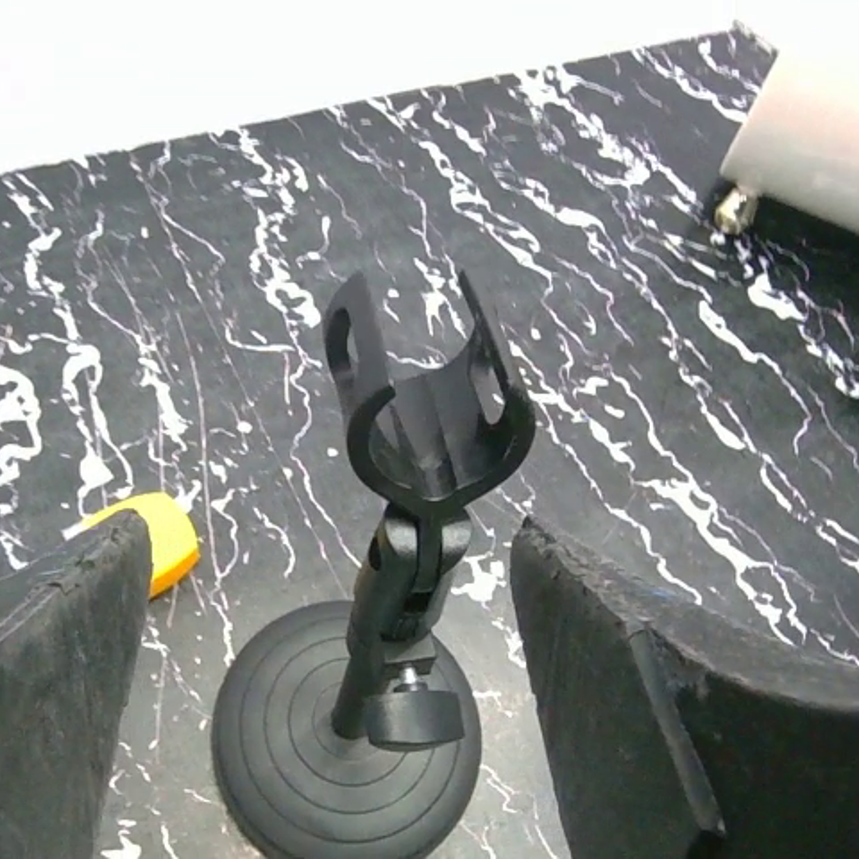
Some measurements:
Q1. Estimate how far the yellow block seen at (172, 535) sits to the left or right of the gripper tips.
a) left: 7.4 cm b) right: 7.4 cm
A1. a)

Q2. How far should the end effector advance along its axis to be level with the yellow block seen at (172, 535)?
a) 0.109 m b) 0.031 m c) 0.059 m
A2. a)

